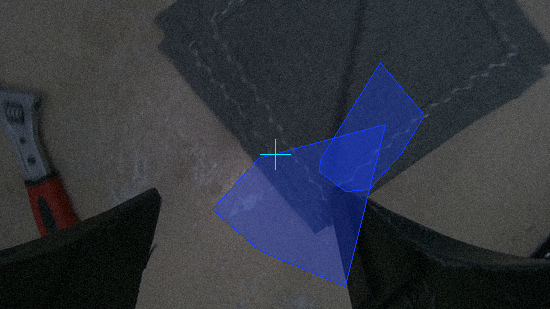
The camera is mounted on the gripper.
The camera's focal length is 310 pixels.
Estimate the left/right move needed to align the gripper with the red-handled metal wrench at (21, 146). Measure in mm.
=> Left: 228 mm
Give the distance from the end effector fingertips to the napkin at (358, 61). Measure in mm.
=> 181 mm
